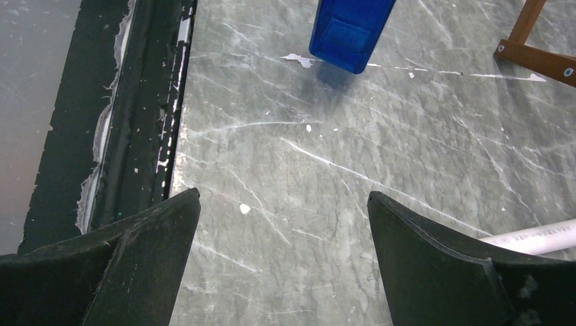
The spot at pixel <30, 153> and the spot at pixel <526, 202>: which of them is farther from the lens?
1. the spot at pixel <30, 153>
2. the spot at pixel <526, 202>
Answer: 2.
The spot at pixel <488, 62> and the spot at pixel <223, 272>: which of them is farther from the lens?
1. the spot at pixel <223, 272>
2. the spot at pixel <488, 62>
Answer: 2.
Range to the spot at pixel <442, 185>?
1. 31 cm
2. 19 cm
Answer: 1.
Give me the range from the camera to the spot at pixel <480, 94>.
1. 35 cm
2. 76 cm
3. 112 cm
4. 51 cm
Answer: 1.
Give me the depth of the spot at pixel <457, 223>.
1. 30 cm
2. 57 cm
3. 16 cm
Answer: 1.
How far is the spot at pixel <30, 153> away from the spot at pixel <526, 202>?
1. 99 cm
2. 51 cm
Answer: 2.
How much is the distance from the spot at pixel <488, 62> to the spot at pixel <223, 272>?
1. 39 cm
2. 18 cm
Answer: 1.
